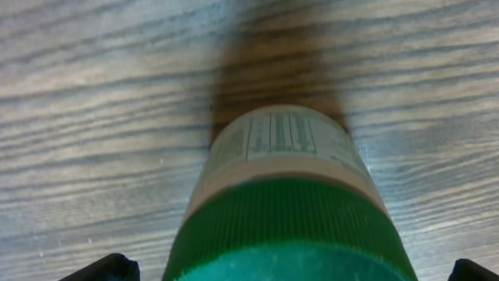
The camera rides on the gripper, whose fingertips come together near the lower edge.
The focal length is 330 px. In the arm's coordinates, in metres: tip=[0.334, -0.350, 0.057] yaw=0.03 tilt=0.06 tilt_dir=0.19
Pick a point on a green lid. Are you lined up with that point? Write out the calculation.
Green lid: pixel (290, 268)
Going straight down, the gripper lands at: (280, 171)
Gap right in the image ≈ 0.001 m
Gap up in the image ≈ 0.023 m (measured parallel to the ground, though from here the point appears below the landing spot)
Image right, in the arm's axes = (cos(yaw), sin(yaw)) = (cos(0.03), sin(0.03)) = (1.000, 0.030)
Image up, in the arm's axes = (-sin(yaw), cos(yaw)) = (-0.030, 1.000)
Move = gap right · image right + gap up · image up = 0.001 · (1.000, 0.030) + 0.023 · (-0.030, 1.000) = (0.000, 0.023) m
New position = tip + move = (0.334, -0.350) + (0.000, 0.023) = (0.334, -0.327) m
Distance to move = √(0.000² + 0.023²) = 0.023 m
Lined up (within 0.02 m)? 0.023 ≥ 0.02, so no
